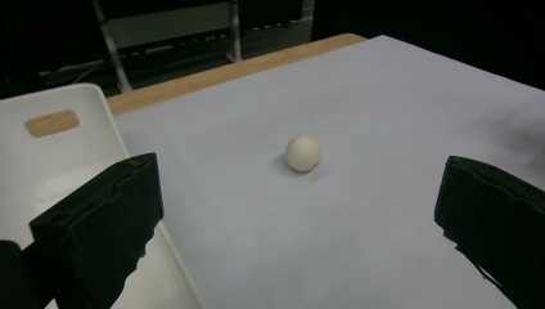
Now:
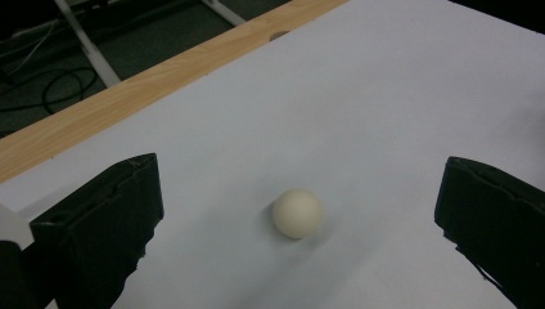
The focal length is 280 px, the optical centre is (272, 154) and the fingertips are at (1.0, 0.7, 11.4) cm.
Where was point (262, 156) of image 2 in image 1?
[277, 126]
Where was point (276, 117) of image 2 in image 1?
[290, 106]
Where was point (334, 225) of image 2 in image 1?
[332, 169]
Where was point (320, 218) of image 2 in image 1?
[321, 155]
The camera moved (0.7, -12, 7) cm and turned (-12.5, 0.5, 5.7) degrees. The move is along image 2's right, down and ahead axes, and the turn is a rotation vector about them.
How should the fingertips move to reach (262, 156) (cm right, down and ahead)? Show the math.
Match in image 1: (277, 126)
Lens distortion: small
With the camera's turn undone = (277, 126) rotated by (12.5, -0.5, -5.7) degrees = (269, 62)
Shift in y = 62 − 156 = -94 px
Pixels from centre = 62 − 154 = -92 px
Depth = (focal length × move down − pixels from centre × move ahead) ÷ shift = (280 × (-12) − (-92) × 7) ÷ (-94) = (-3360 − (-644)) ÷ (-94) = -2716 ÷ (-94) = 28.9 cm
Right of the camera = (x − centre x) × depth ÷ focal length = (262 − 272) × 28.9 ÷ 280 = -1.0 cm
Down from the camera = (y − centre y) × depth ÷ focal length = (156 − 154) × 28.9 ÷ 280 = 0.2 cm
Offset = (right, down, depth) − fingertips = (-1.0, 0.2, 28.9) − (1.0, 0.7, 11.4) = (-2.0, -0.5, 17.5) cm
Between the fingers? no
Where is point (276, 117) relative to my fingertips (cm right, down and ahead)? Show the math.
Match in image 1: (290, 106)
Lens distortion: small
With the camera's turn undone = (290, 106) rotated by (12.5, -0.5, -5.7) degrees = (280, 38)
Shift in y = 38 − 117 = -79 px
Pixels from centre = 38 − 154 = -116 px
Depth = (focal length × move down − pixels from centre × move ahead) ÷ shift = (280 × (-12) − (-116) × 7) ÷ (-79) = (-3360 − (-812)) ÷ (-79) = -2548 ÷ (-79) = 32.3 cm
Right of the camera = (x − centre x) × depth ÷ focal length = (276 − 272) × 32.3 ÷ 280 = 0.5 cm
Down from the camera = (y − centre y) × depth ÷ focal length = (117 − 154) × 32.3 ÷ 280 = -4.3 cm
Offset = (right, down, depth) − fingertips = (0.5, -4.3, 32.3) − (1.0, 0.7, 11.4) = (-0.5, -5.0, 20.9) cm
Between the fingers? no
